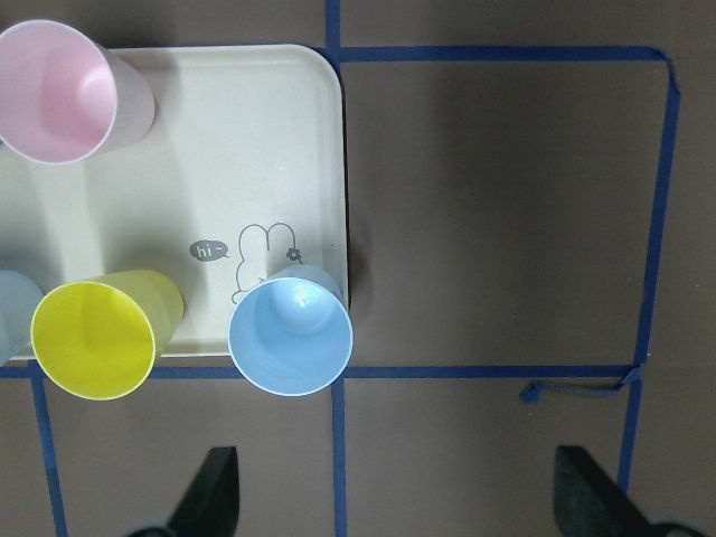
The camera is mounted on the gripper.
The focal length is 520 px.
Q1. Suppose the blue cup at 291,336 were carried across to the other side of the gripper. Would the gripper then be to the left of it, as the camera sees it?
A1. yes

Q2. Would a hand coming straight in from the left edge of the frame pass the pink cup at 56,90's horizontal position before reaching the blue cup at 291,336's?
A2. yes

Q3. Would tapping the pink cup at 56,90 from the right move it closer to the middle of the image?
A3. no

